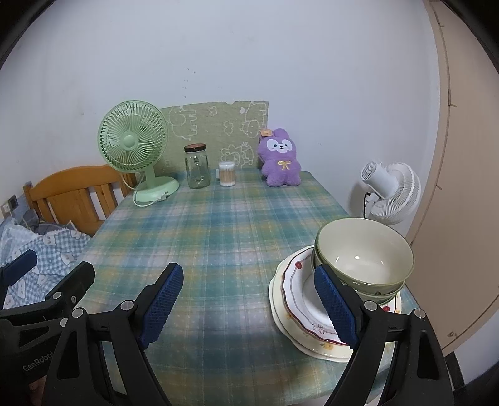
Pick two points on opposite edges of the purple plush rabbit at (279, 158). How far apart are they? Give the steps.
Physical span ~ 11.4 cm
Endpoints: (263, 162), (296, 155)
Apparent span = sqrt((296 - 263)**2 + (162 - 155)**2) = 34 px
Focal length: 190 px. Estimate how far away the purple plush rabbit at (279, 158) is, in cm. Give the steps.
Distance = focal length * physical span / apparent span = 190 * 11.4 / 34 = 63.7 cm
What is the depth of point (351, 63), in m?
0.515
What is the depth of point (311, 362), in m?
0.181
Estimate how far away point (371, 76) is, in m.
0.538
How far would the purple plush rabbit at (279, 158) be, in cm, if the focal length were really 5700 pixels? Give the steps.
Distance = focal length * physical span / apparent span = 5700 * 11.4 / 34 = 1911.2 cm
